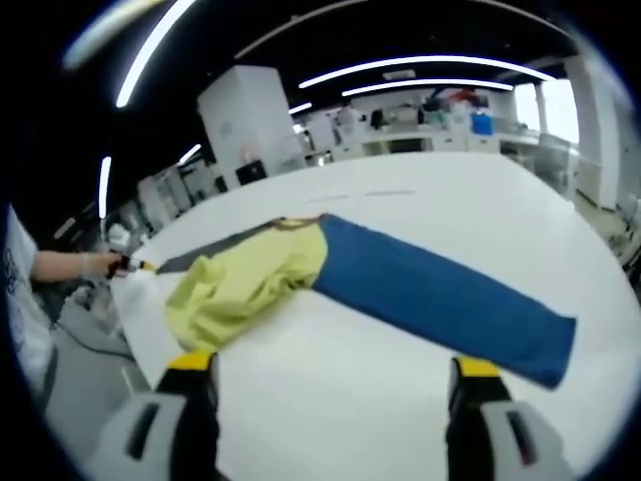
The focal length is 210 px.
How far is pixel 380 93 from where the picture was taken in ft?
15.54

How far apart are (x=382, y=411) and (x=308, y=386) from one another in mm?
66

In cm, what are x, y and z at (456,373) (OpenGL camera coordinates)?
(6.0, -5.5, -7.7)

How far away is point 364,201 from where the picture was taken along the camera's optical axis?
0.47 meters

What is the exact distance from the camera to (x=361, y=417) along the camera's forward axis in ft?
0.40

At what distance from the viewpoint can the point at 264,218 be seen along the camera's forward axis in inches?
22.04

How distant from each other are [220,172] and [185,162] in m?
3.12

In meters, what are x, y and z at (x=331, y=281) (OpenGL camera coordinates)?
(0.001, -0.028, -0.263)

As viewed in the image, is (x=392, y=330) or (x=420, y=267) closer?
(x=392, y=330)

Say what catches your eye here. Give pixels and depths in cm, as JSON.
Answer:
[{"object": "wide white bench", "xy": [432, 190], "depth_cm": 43.5}, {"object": "crumpled short-sleeved garment", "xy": [245, 286], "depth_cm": 23.9}, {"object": "shirt", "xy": [441, 295], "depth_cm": 19.7}]

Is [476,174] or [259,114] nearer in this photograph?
[476,174]

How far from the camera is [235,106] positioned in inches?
85.68

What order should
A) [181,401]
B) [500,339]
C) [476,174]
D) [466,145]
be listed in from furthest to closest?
[466,145] → [476,174] → [500,339] → [181,401]

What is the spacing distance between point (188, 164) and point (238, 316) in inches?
250.34

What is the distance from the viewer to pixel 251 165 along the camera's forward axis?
2441 mm

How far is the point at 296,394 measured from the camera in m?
0.15

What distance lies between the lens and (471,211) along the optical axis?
1.042ft

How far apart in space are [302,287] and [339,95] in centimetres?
634.8
